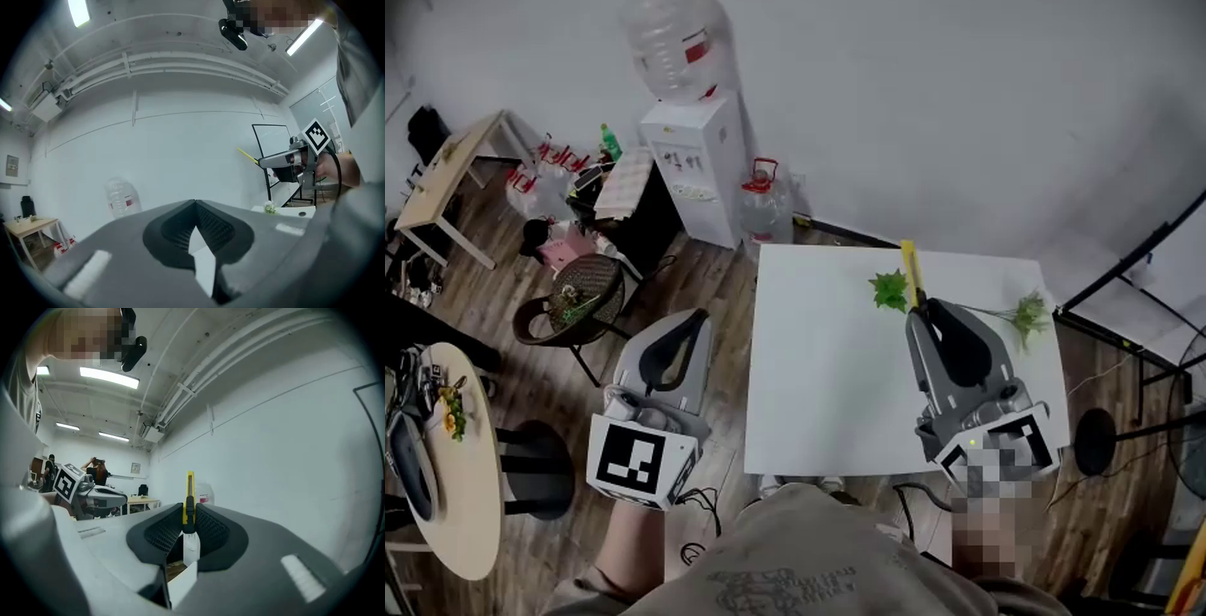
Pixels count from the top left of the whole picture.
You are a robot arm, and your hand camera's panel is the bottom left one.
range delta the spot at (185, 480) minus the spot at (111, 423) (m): -0.94
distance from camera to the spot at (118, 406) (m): 2.10
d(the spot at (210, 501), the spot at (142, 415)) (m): 3.13
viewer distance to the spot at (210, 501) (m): 1.11
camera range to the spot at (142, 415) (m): 2.60
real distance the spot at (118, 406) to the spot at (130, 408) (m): 0.55
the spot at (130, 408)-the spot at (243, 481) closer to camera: spot at (243, 481)
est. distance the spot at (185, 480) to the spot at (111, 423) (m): 3.56
